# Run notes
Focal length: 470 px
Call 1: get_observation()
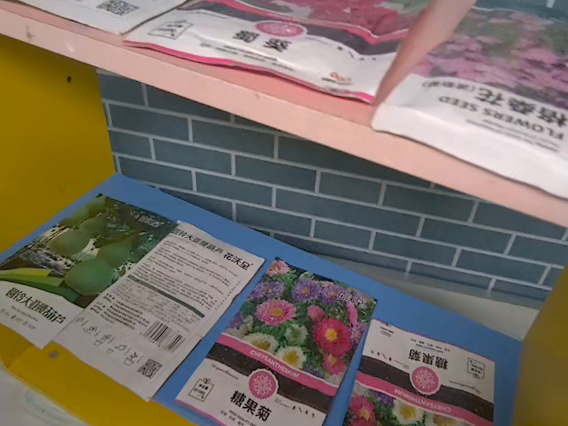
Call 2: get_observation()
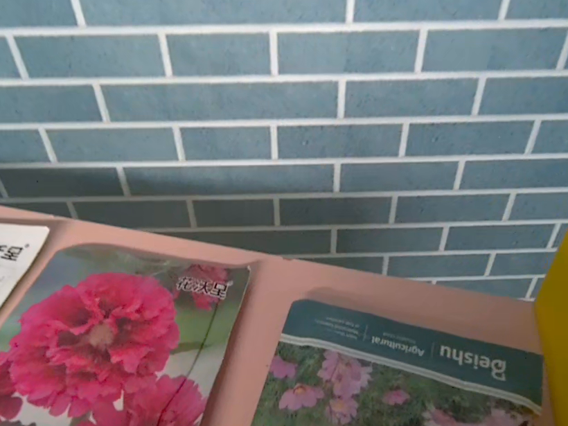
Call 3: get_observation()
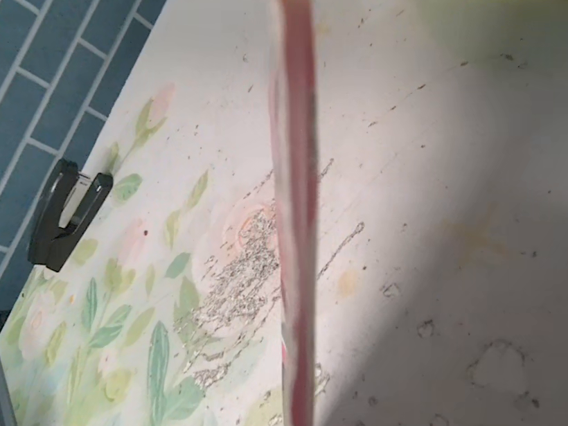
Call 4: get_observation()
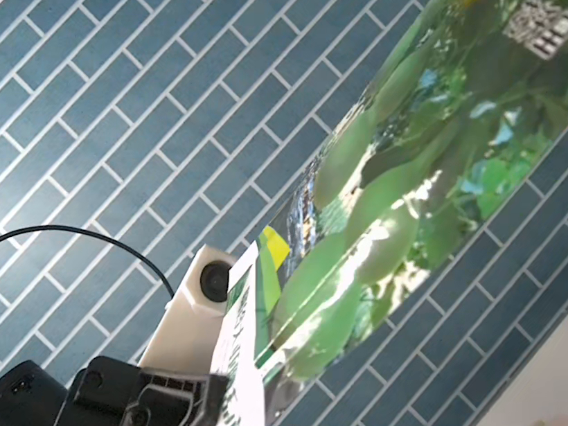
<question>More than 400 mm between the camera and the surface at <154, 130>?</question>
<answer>yep</answer>
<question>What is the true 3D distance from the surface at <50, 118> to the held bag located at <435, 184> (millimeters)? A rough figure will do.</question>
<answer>645 mm</answer>
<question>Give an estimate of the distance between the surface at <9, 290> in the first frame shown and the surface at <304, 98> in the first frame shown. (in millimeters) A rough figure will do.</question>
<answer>385 mm</answer>
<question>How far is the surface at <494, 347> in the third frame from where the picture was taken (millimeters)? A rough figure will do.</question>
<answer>171 mm</answer>
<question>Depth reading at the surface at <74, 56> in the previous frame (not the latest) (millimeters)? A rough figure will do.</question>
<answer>557 mm</answer>
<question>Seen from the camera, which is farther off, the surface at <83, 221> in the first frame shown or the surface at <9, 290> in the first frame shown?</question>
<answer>the surface at <83, 221> in the first frame shown</answer>
